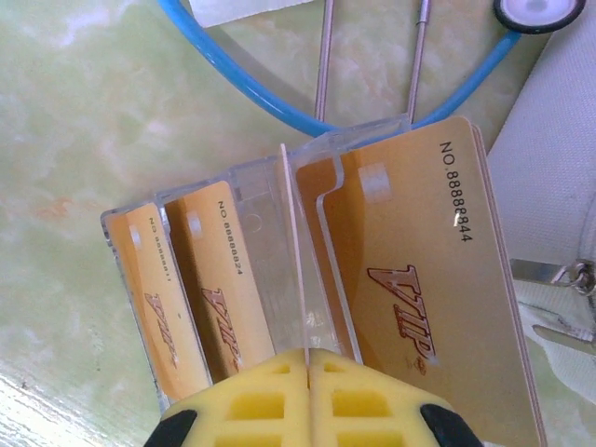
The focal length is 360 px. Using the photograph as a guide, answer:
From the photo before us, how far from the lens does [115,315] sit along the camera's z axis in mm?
171

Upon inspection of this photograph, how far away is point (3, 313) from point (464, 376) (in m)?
0.187

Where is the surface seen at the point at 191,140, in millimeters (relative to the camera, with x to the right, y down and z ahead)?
(-54, -41, 178)

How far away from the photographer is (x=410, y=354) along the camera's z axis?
102mm

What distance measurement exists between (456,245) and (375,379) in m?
0.037

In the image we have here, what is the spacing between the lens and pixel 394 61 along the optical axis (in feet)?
0.663

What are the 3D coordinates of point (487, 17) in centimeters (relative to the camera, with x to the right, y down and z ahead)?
(11.3, -12.5, 21.7)

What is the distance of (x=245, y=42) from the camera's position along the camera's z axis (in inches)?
7.13

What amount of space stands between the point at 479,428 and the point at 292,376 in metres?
0.058

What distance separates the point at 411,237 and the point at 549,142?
12.5 cm

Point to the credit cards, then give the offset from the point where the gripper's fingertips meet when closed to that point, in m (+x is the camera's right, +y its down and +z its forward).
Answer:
(419, 279), offset (0.029, -0.022, 0.002)

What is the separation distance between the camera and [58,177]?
0.164m

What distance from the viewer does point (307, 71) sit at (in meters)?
0.190

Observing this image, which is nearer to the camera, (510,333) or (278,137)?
(510,333)

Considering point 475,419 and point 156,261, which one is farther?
point 156,261

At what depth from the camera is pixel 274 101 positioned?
16.8 centimetres

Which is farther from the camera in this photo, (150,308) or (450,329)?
(150,308)

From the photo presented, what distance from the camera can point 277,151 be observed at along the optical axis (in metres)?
0.187
